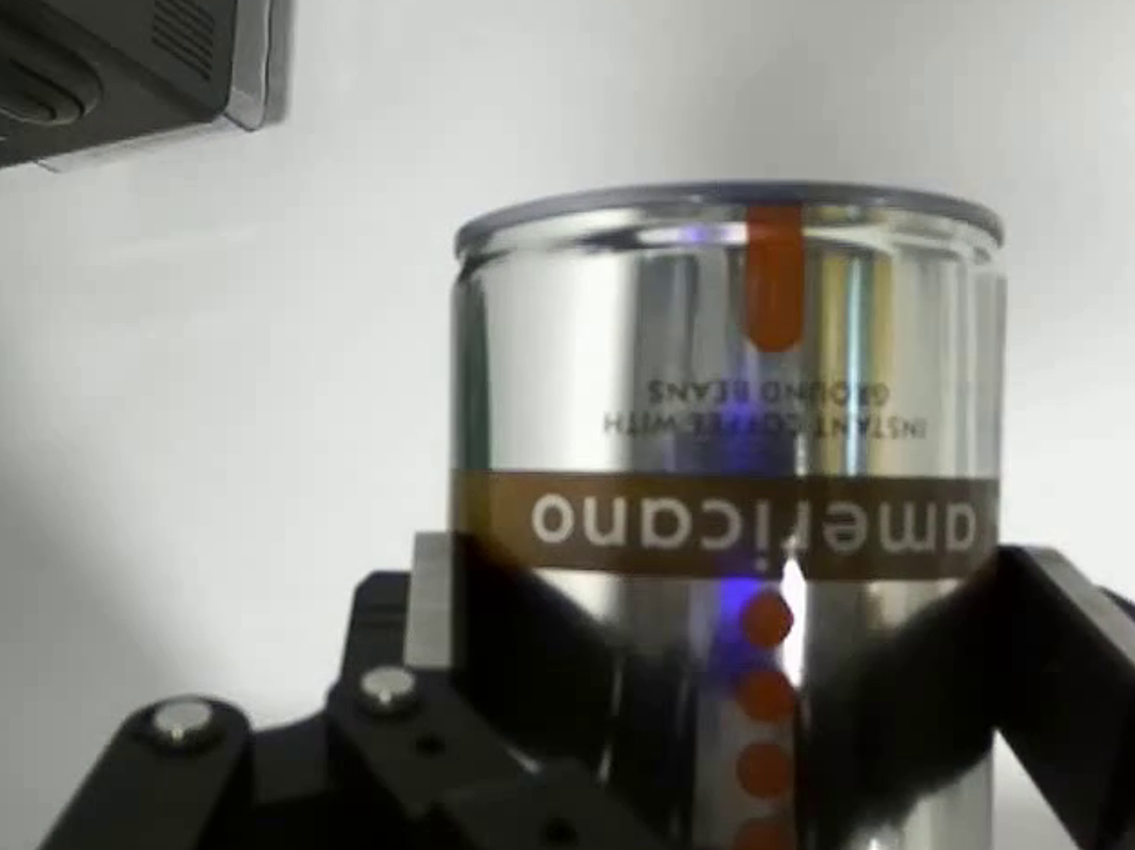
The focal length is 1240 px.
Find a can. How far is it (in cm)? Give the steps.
Location: (729, 340)
Edges: (453, 529), (996, 540)
Size in the image = sqrt((996 - 453)^2 + (540 - 529)^2) = 543 px
Real size: about 6.6 cm
Distance from the camera = focal length * real size / size in the image = 1240 * 6.6 / 543 = 15.1 cm
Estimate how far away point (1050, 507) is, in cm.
50.4
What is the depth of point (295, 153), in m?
0.730
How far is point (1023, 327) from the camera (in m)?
0.520
